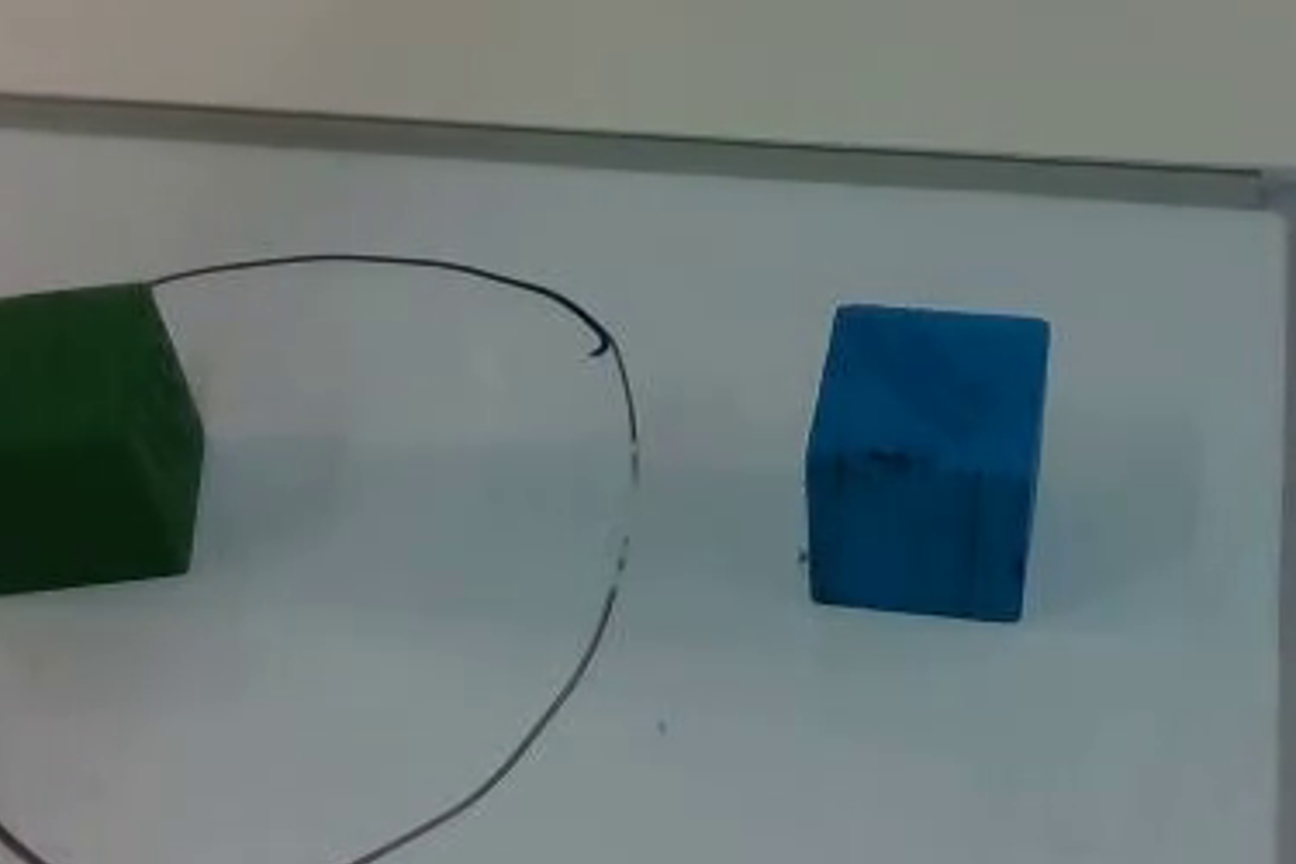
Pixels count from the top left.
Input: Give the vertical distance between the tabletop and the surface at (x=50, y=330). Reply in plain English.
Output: It's 5.6 cm up.
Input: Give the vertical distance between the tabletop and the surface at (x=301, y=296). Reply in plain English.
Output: Its height is 0.0 cm.
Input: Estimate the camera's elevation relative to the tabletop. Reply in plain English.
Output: It's 36.6 cm up.
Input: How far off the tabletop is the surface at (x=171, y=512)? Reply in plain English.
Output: Its height is 2.1 cm.
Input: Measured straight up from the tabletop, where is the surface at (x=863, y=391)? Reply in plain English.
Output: It's 5.5 cm up.
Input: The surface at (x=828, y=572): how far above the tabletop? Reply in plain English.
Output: It's 1.6 cm up.
